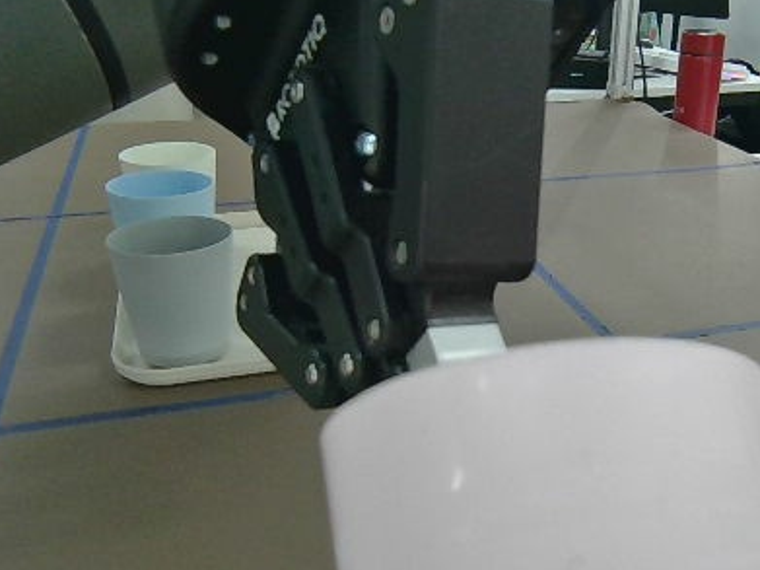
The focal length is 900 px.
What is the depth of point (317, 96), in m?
0.205
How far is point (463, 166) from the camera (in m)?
0.175
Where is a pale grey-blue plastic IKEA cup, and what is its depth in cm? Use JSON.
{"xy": [173, 267], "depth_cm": 54.7}
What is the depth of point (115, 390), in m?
0.559
